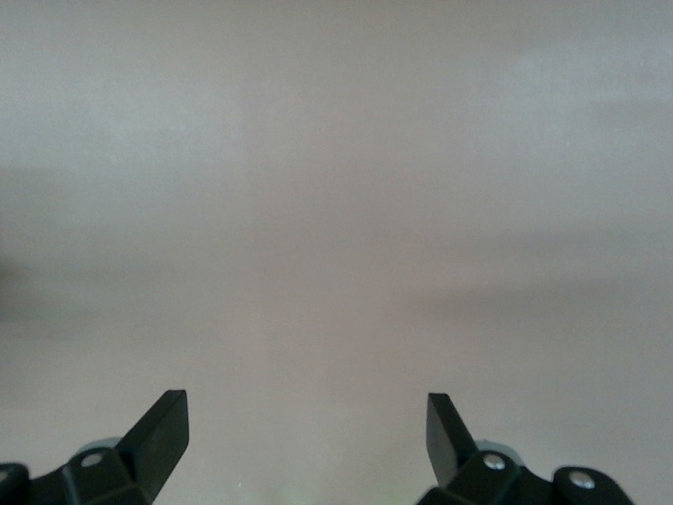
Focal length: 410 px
Which is farther away in this picture, the point at (599, 18) or the point at (105, 255)? Looks like the point at (105, 255).
How far is the point at (229, 197) to the point at (195, 350), in cm? Roughly is fine. Looks like 23 cm.
For this image, determine the depth of the point at (229, 197). In cm, please. Roughly is fine. 55 cm or so.
How far is the point at (544, 360) away from the point at (105, 255), in cm? Roughly is fine. Somewhere around 65 cm.
Please determine whether the point at (343, 142) is closer to the camera than the point at (342, 455). yes
Is distance camera to the point at (544, 360) smaller than 40 cm? no
the depth at the point at (195, 350), in cm? Roughly is fine. Close to 60 cm.
